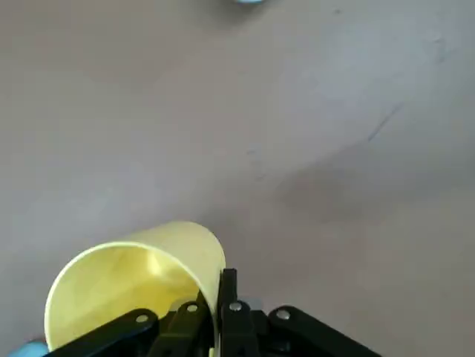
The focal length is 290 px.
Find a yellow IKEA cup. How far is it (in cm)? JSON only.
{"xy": [157, 268], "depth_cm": 19.3}
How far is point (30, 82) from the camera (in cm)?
35.2
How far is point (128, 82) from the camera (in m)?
0.325
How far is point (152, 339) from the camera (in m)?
0.099
